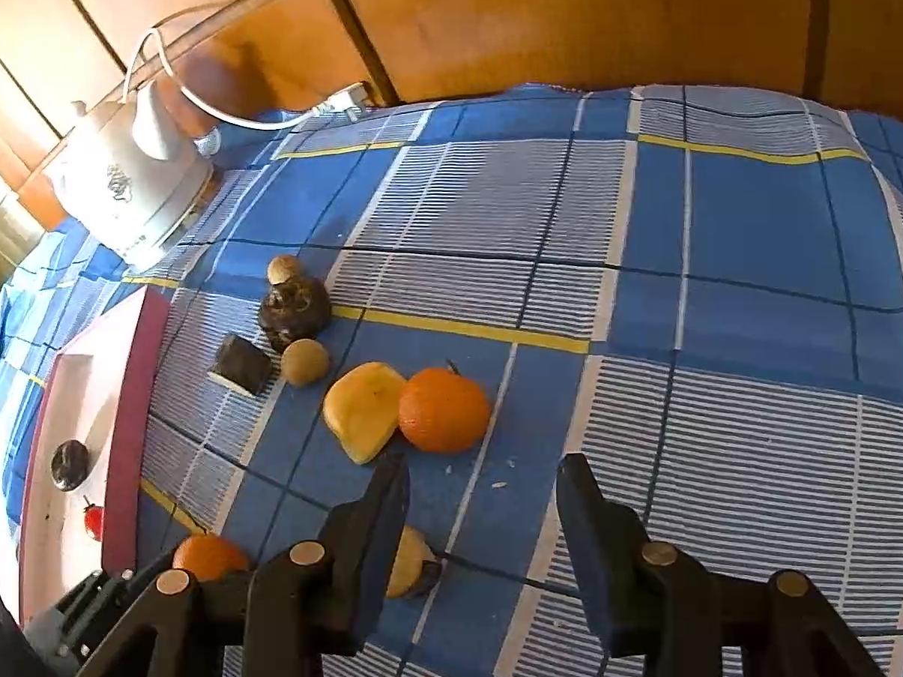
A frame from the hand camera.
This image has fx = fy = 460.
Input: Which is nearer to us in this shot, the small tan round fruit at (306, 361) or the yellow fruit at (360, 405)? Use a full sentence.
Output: Comparing how far the small tan round fruit at (306, 361) and the yellow fruit at (360, 405) are from the camera, the nearer is the yellow fruit.
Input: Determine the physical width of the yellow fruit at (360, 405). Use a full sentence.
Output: A grasp on the yellow fruit at (360, 405) requires a jaw opening of about 4.1 centimeters.
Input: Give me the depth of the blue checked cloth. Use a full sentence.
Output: Along the camera's viewing axis, the blue checked cloth is 17.9 centimeters out.
